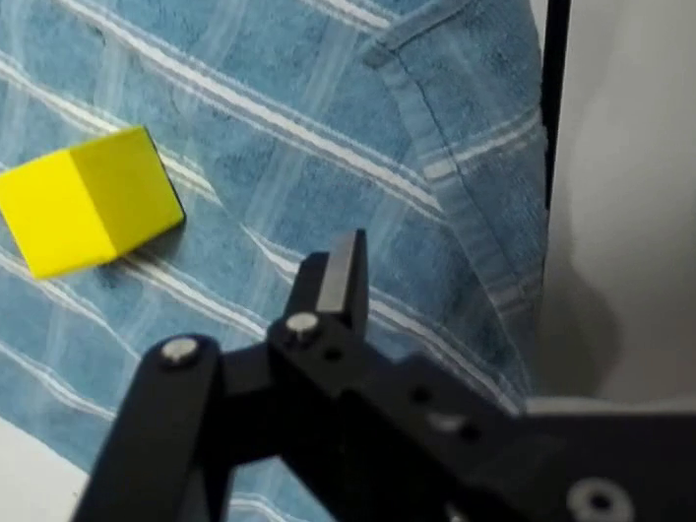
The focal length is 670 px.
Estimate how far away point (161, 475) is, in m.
0.08
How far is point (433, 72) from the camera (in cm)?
24.9
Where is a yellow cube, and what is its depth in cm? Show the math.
Position in the image: (90, 202)
Opposite edges: (64, 150), (112, 259)
Span in pixels = √((112 − 64)² + (259 − 150)²) = 119 px
Actual span ≈ 4.8 cm
Depth = focal length × actual span ÷ span in pixels = 670 × 4.8 ÷ 119 = 27.0 cm
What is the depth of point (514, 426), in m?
0.08
